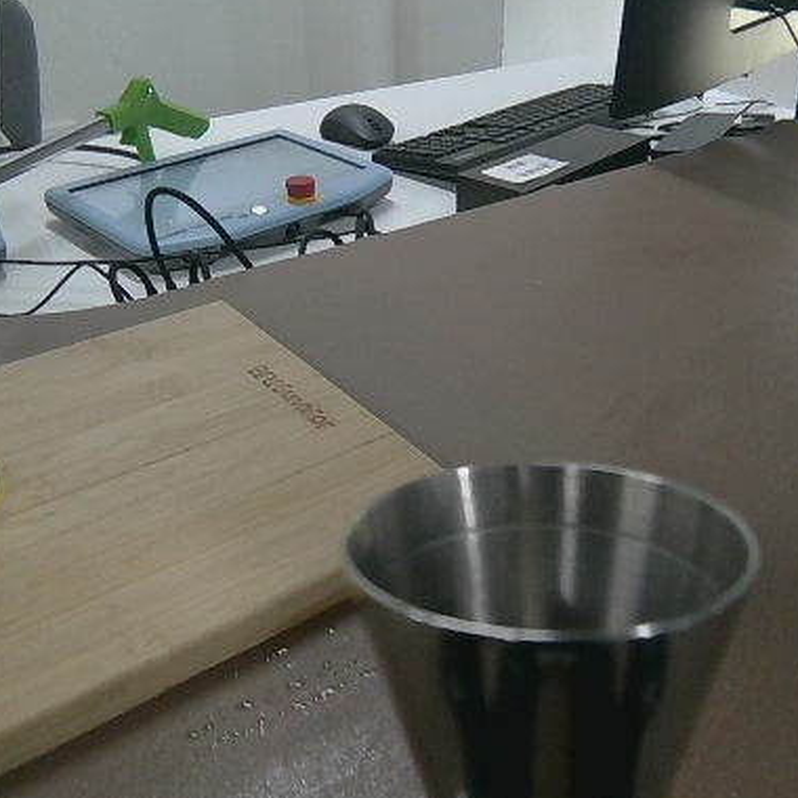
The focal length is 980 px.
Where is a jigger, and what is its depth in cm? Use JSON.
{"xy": [549, 605], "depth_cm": 13.2}
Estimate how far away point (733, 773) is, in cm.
31.0
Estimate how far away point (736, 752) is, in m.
0.317
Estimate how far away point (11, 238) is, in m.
0.941
